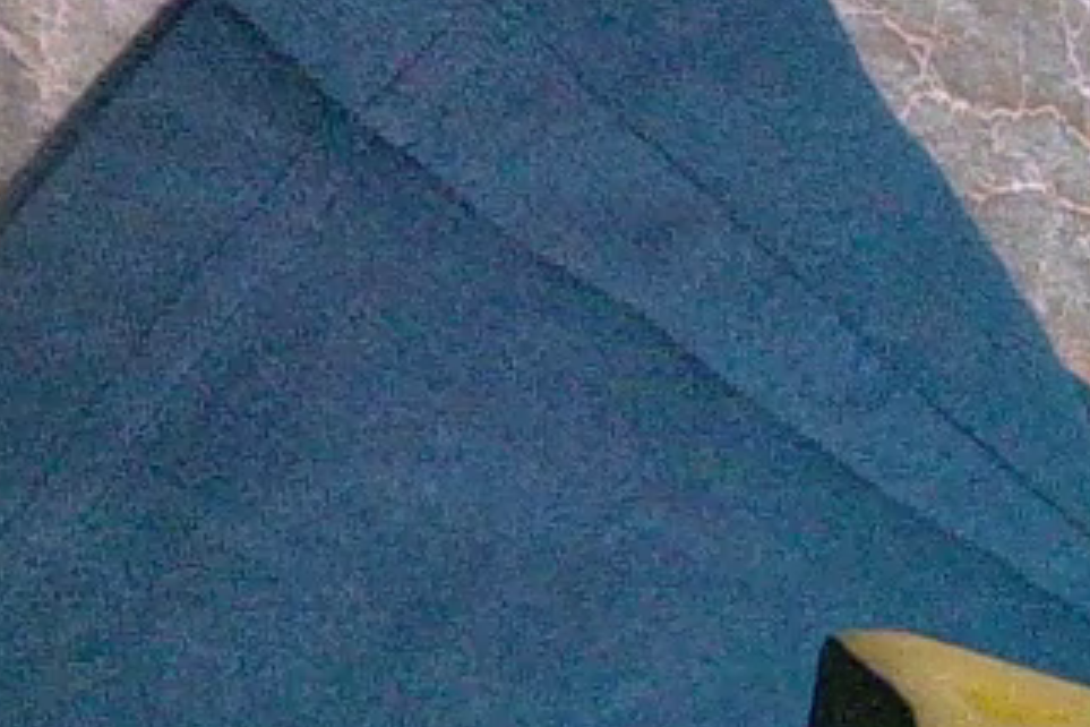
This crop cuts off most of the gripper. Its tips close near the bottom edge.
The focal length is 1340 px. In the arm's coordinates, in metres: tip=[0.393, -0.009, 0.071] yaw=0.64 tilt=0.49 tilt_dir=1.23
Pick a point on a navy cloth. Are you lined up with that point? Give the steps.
Navy cloth: pixel (361, 511)
Where the gripper would land: (162, 447)
Offset right in the image ≈ 0.024 m
Offset up in the image ≈ -0.012 m
Image right, in the arm's axes = (cos(yaw), sin(yaw)) = (cos(0.64), sin(0.64)) = (0.802, 0.597)
Image up, in the arm's axes = (-sin(yaw), cos(yaw)) = (-0.597, 0.802)
Move = offset right × image right + offset up × image up = 0.024 × (0.802, 0.597) + (-0.012) × (-0.597, 0.802) = (0.026, 0.005) m
Goal = tip + move = (0.393, -0.009) + (0.026, 0.005) = (0.419, -0.004) m
Distance to move = √(0.026² + 0.005²) = 0.026 m
Lined up (within 0.02 m)? 0.026 ≥ 0.02, so no
